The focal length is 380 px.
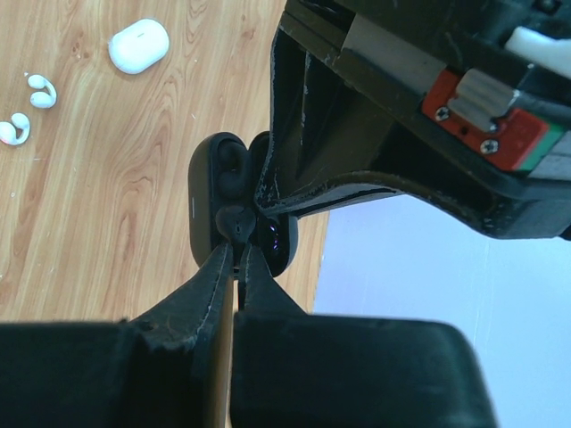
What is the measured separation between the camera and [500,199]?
6.5cm

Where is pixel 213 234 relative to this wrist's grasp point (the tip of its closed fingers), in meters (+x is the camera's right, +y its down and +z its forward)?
(-0.010, -0.008, 0.012)

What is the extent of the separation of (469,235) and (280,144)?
42.6 cm

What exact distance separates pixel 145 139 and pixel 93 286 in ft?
0.524

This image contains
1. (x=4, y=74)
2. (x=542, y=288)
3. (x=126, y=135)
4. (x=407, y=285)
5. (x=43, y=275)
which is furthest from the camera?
(x=407, y=285)

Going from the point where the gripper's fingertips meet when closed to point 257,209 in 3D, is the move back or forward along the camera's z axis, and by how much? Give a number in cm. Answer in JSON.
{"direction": "forward", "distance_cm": 2.1}

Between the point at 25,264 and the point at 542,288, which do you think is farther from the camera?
the point at 542,288

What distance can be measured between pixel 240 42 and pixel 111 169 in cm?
24.2

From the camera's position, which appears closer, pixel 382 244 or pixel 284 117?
pixel 284 117

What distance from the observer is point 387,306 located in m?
0.555

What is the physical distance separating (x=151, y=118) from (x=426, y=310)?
41.9 centimetres

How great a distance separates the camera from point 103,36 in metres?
0.353

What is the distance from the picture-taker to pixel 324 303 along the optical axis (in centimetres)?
61.7

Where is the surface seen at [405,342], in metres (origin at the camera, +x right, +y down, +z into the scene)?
(0.010, 0.011, 0.034)

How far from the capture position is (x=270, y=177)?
0.163 meters

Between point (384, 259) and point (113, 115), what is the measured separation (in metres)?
0.408

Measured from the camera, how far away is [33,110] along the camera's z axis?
31.1 centimetres

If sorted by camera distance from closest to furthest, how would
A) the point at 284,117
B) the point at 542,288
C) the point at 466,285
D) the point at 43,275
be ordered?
the point at 284,117 < the point at 43,275 < the point at 542,288 < the point at 466,285

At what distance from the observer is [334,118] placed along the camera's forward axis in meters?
0.126

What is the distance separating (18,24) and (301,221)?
1.378ft

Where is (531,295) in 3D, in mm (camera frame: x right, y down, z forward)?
(273, 91, 455)

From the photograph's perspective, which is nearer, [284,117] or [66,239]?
[284,117]

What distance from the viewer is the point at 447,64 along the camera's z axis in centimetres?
6.4

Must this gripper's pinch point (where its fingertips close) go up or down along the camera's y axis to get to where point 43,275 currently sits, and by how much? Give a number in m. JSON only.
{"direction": "down", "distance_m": 0.039}

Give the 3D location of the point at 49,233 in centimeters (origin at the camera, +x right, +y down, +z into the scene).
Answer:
(-21.4, 1.8, 32.6)

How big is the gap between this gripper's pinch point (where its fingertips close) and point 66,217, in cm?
26.3

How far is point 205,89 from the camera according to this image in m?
0.448
